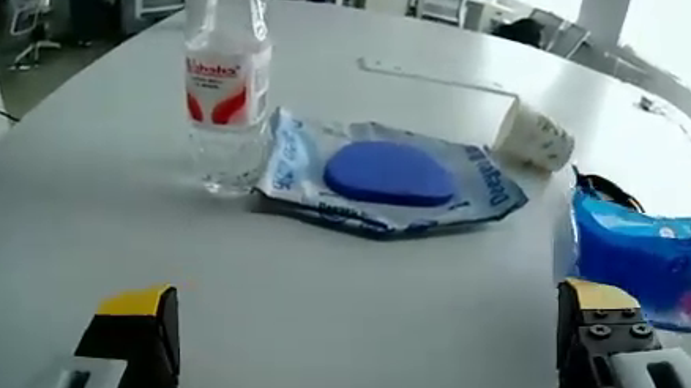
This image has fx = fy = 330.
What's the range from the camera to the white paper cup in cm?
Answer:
It's about 32.3 cm away.
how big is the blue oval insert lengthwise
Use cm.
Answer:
About 11.2 cm, I think.
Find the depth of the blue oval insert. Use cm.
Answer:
27.0 cm.
